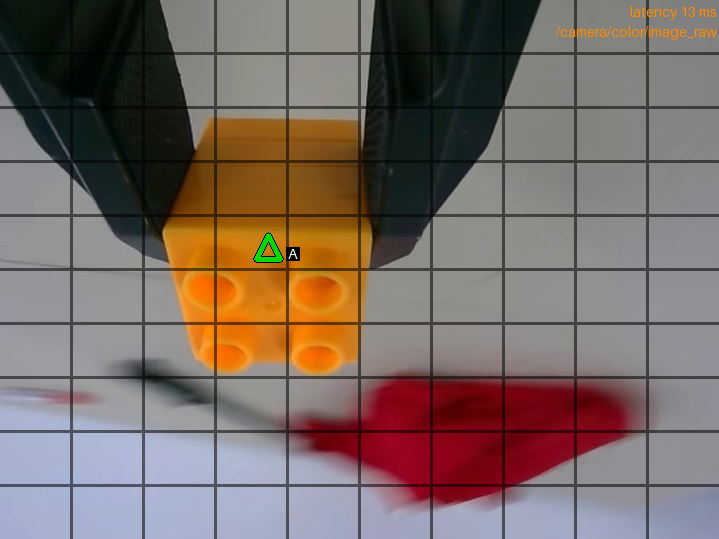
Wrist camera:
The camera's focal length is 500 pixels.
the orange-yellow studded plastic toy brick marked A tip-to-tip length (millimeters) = 47
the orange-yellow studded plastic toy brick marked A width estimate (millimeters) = 31
